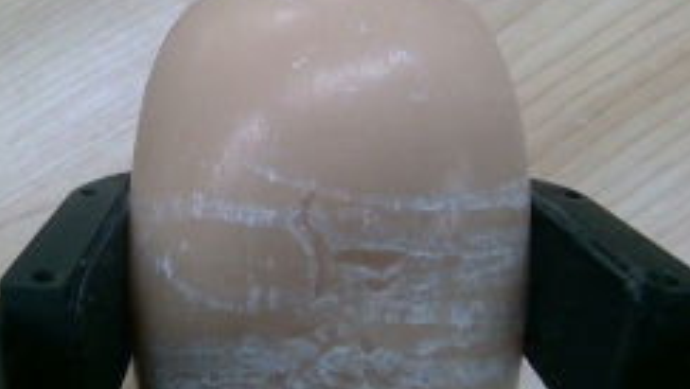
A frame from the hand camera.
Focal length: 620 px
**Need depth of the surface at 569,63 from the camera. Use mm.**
Approximately 156 mm.

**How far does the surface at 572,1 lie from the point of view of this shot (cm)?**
I'd estimate 15.6 cm.

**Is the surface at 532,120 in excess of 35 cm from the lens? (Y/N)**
N

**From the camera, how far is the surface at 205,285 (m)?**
The depth is 0.074 m.

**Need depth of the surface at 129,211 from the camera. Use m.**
The camera is 0.084 m from the surface at 129,211.

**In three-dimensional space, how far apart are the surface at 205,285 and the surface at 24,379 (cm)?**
Straight line: 2.4 cm.

